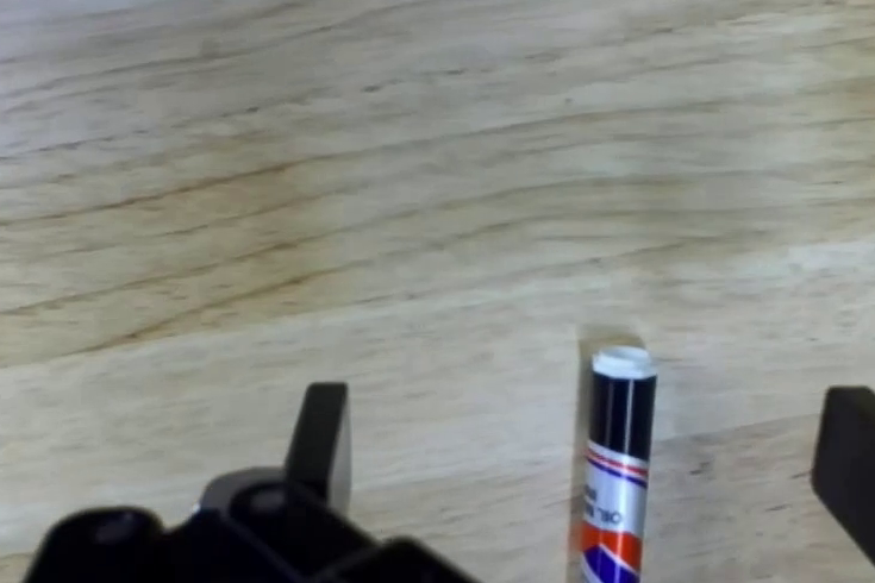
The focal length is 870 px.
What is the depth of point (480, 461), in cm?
22.9
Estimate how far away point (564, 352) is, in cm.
22.3
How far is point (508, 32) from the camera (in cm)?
20.5
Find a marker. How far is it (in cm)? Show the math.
Pixel: (624, 370)
Endpoints: (585, 472), (648, 477)
Size in pixels = sqrt((648 - 585)**2 + (477 - 472)**2) = 63 px
Actual size ~ 1.5 cm
Distance from the camera = focal length * actual size / size in pixels = 870 * 1.5 / 63 = 20.7 cm
